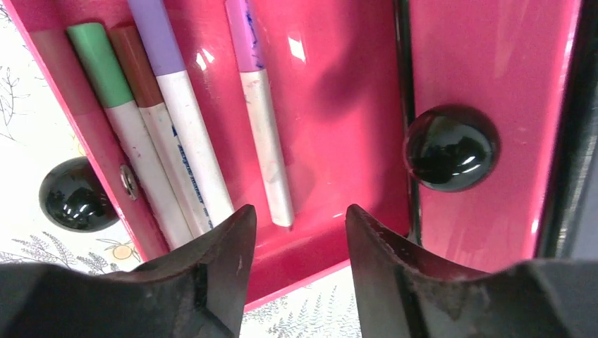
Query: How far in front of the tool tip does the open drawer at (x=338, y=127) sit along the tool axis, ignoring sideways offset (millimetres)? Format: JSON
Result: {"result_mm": 52}
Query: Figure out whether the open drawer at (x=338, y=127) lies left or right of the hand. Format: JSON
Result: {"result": "right"}
